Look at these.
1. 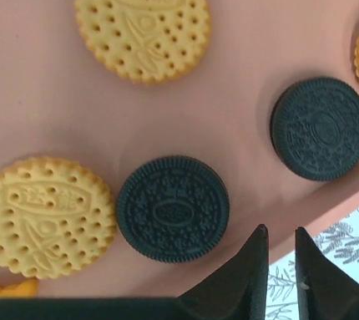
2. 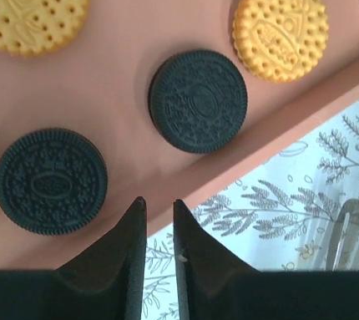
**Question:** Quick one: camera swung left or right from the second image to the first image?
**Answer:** left

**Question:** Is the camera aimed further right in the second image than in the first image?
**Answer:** yes

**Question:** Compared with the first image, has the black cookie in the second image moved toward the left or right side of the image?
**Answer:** left

